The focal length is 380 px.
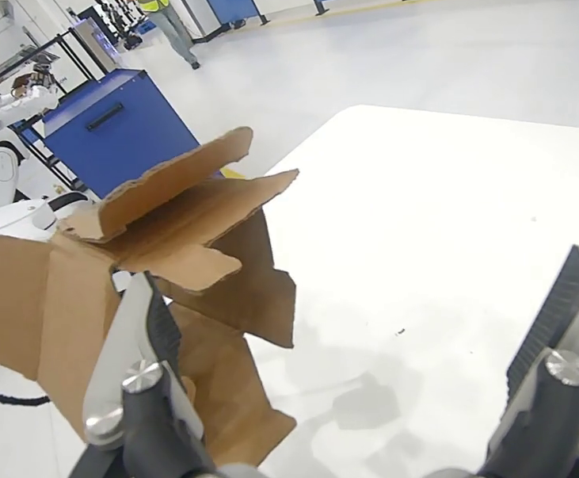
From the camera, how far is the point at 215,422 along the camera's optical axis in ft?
0.57

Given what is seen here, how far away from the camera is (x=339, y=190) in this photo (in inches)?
24.70

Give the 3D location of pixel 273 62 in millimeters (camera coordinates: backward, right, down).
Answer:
(-3861, -138, -1815)

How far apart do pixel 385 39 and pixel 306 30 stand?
4.673 feet

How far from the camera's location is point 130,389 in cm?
8.4

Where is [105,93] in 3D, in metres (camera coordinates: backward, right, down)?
(-1.332, -0.616, -0.501)

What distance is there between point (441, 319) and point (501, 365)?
0.08 m

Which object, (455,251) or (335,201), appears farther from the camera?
(335,201)

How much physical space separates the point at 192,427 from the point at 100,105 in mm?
1435

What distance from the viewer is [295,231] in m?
0.61

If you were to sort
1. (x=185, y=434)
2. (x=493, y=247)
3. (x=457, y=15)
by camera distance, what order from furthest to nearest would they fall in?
1. (x=457, y=15)
2. (x=493, y=247)
3. (x=185, y=434)

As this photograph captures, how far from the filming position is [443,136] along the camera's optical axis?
1.988 ft

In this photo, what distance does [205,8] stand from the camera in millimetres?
5508

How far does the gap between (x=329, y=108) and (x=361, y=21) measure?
1730mm

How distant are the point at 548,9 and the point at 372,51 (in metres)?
1.24

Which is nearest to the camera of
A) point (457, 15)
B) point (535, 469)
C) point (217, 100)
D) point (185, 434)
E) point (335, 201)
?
point (535, 469)

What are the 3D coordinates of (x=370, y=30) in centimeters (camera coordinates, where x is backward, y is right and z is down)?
(-334.4, 74.2, -190.3)

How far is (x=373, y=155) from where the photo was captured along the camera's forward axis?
65.9cm

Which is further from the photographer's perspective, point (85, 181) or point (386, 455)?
point (85, 181)

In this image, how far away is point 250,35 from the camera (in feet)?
16.87

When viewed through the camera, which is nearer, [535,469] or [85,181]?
[535,469]

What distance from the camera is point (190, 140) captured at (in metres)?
1.42

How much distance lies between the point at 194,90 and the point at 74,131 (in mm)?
3311
